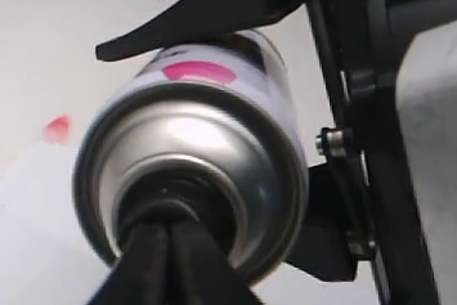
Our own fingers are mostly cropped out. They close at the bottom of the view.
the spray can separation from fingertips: 3 cm
